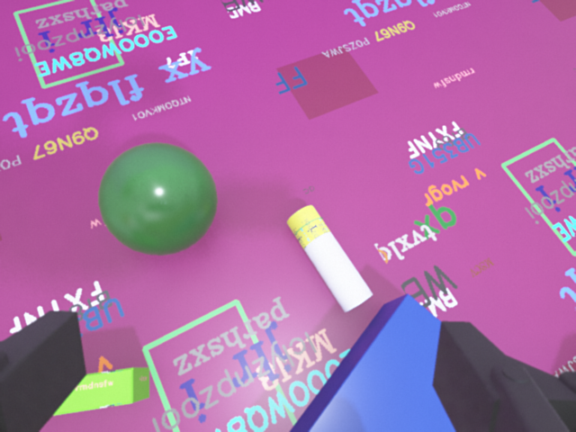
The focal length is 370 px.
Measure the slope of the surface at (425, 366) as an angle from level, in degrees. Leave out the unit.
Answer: 0
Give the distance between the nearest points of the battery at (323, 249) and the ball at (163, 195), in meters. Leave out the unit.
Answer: 0.048
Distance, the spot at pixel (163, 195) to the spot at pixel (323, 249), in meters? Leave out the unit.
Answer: 0.102
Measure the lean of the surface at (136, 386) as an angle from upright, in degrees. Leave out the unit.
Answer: 1
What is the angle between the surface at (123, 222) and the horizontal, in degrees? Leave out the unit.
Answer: 51
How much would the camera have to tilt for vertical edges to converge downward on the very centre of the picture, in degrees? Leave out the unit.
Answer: 23
